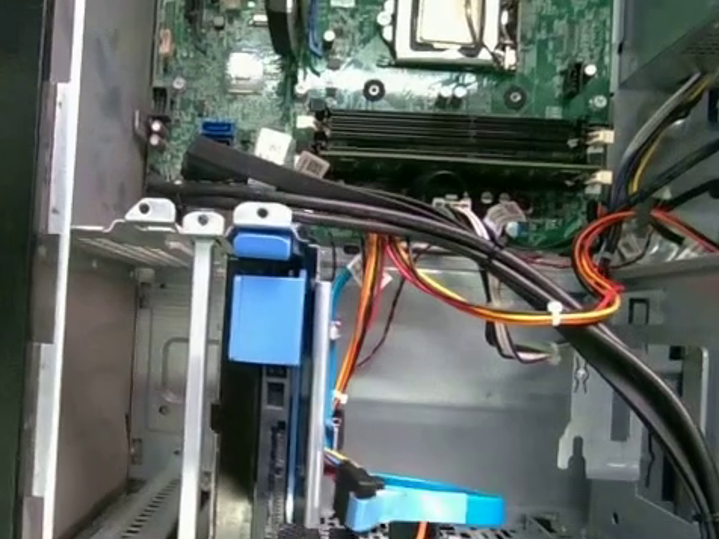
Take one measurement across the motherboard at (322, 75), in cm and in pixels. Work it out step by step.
Physical size ≈ 24.5 cm
Opposite edges: (154, 69), (611, 87)
Size in pixels = √((611 - 154)² + (87 - 69)²) = 457 px
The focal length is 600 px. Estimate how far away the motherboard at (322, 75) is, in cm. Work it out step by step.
Depth = focal length × physical size / size in pixels = 600 × 24.5 / 457 = 32.2 cm
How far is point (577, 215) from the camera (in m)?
0.313
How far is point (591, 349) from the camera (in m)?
0.234
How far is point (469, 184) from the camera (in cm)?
30.6
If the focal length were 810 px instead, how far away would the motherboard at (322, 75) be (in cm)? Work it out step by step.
Depth = focal length × physical size / size in pixels = 810 × 24.5 / 457 = 43.4 cm
